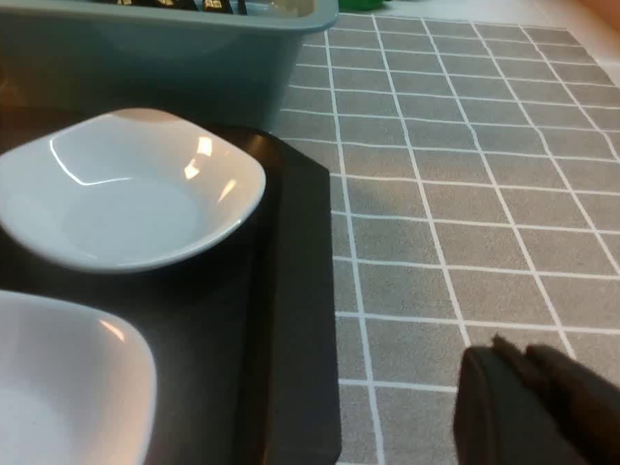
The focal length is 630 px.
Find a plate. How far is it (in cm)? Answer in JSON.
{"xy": [128, 191], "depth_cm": 38.1}
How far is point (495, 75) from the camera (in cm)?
59.7
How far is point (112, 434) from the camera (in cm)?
23.3
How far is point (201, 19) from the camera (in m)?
0.372
